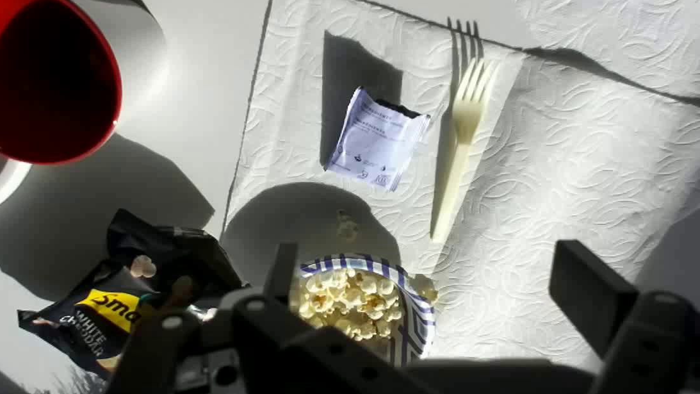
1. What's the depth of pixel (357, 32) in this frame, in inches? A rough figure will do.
13 inches from the camera.
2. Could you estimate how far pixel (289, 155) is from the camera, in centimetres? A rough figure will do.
It's 38 centimetres away.
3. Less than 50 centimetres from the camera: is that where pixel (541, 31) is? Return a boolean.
true
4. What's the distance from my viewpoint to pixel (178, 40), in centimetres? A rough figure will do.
Somewhere near 34 centimetres.
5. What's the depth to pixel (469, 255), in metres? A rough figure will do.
Around 0.42 metres.
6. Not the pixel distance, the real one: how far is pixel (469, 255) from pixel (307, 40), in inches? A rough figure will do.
About 9 inches, straight-line.
